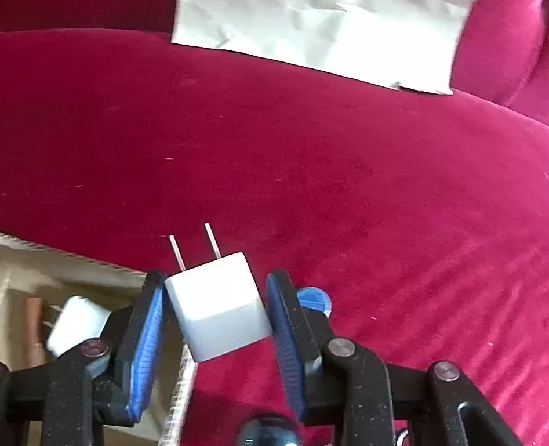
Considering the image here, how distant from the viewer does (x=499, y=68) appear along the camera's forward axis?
340mm

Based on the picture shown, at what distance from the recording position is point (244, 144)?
28.7 cm

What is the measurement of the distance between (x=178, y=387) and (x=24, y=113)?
11.76 inches

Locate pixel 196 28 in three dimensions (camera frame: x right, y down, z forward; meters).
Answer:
(-0.077, -0.205, 0.330)

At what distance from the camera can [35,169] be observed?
0.250 m

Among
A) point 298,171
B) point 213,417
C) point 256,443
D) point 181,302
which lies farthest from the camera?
point 298,171

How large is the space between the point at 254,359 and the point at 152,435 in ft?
0.270

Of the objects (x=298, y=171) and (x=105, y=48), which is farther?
(x=105, y=48)

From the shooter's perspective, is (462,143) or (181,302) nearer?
(181,302)

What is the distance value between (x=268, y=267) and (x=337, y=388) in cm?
17.8

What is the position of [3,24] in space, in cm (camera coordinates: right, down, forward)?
(-38.0, -28.1, 33.9)

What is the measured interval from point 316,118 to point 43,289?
26.4 centimetres

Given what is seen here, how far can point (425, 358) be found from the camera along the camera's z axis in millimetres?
233

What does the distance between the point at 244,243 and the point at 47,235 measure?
0.150 meters

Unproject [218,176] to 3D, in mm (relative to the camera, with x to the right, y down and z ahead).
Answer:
(-43, -36, 272)

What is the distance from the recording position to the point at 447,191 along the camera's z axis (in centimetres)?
29.2

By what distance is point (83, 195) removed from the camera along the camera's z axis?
248 millimetres

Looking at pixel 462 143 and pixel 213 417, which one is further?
pixel 462 143

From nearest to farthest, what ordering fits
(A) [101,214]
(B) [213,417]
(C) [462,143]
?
1. (B) [213,417]
2. (A) [101,214]
3. (C) [462,143]

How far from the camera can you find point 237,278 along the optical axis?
0.113 m

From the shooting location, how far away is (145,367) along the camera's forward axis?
0.246ft

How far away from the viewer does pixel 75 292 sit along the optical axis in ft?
0.702

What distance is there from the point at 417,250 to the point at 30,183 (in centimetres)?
31.9
